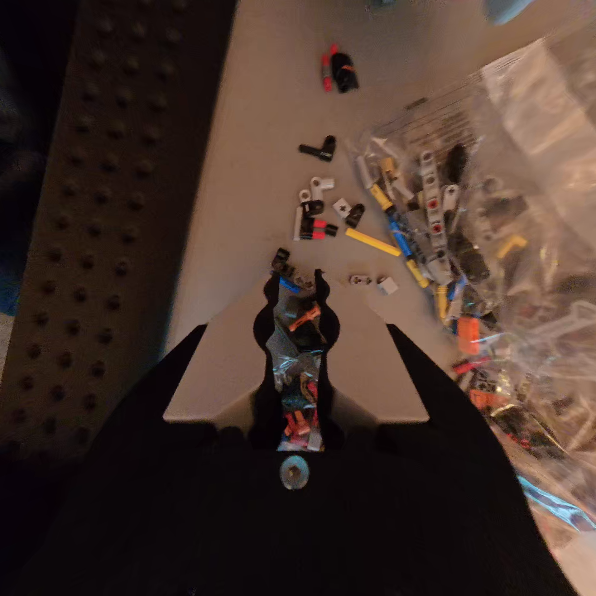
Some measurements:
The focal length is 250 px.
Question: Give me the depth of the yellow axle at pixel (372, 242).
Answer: 6.8 in from the camera.

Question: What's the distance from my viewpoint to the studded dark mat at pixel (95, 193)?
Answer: 6.4 in or so.

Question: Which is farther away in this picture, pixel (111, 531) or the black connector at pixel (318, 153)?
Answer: That would be the black connector at pixel (318, 153).

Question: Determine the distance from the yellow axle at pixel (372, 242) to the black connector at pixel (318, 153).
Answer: That's roughly 2.8 in.

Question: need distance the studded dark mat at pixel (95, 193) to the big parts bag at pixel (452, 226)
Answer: About 9.1 in.

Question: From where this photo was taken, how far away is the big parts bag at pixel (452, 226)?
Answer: The big parts bag at pixel (452, 226) sits about 6.3 in away.

